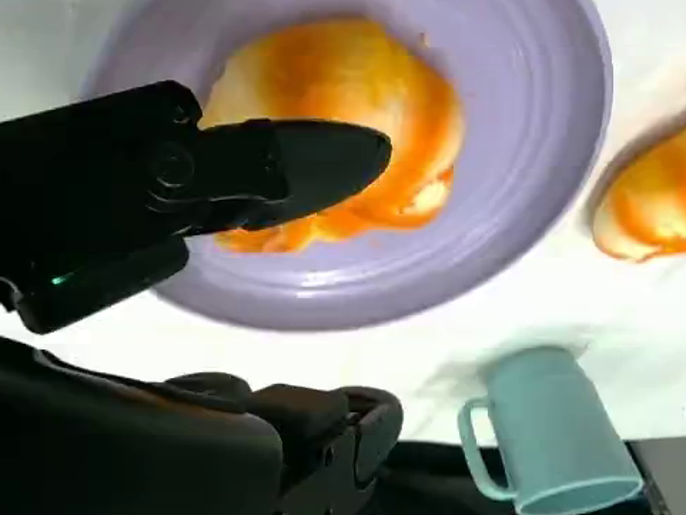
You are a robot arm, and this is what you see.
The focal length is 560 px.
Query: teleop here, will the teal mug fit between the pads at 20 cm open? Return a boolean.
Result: true
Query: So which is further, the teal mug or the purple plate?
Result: the teal mug
